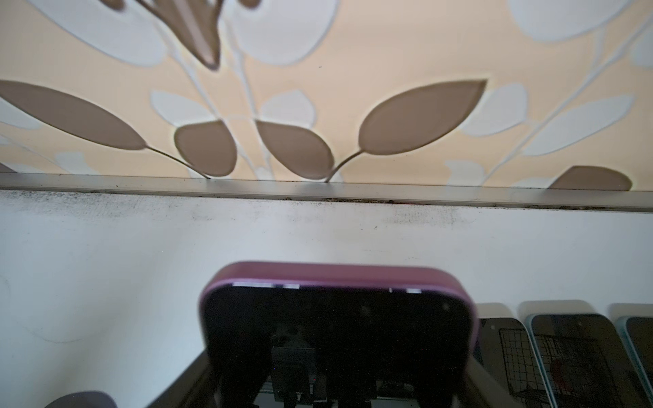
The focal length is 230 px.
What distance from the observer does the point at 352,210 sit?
26.4cm

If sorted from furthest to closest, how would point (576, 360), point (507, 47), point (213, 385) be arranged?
point (576, 360) → point (507, 47) → point (213, 385)

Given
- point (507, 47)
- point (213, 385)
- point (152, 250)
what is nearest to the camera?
point (213, 385)

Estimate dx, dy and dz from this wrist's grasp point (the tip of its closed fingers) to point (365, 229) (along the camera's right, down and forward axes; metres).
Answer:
(0.035, -0.017, 0.159)

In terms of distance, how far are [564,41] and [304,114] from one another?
0.19 m

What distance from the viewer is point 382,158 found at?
0.847 ft

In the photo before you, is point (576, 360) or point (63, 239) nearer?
point (576, 360)

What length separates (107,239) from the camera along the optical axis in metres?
0.26

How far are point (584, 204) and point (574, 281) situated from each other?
0.10 meters

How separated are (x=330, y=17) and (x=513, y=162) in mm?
235

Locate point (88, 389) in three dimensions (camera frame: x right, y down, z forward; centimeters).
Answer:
(-21.1, 15.3, 19.6)

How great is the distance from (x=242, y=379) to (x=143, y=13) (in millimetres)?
206

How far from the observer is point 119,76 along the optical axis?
18.8cm

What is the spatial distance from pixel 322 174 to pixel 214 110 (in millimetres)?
132

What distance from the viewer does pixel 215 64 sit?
0.17 metres

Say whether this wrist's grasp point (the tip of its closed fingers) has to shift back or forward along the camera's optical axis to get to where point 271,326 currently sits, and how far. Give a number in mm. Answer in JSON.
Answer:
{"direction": "back", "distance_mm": 33}

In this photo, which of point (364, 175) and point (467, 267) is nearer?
point (467, 267)

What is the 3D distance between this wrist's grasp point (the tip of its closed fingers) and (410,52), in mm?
170

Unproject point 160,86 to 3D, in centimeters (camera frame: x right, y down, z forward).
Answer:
(-14.8, -8.8, 19.4)

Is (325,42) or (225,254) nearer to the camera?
(325,42)

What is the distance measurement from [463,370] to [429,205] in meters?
0.21

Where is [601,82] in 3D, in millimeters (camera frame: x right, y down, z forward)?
(200, -81, 172)

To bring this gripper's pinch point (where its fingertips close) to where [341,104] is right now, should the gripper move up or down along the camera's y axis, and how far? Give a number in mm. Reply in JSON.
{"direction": "up", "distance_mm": 127}

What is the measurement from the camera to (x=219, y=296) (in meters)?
0.06

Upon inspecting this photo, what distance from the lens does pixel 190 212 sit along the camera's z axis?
26.9 cm

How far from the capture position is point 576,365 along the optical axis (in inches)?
7.28

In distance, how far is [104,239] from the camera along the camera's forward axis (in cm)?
25.6
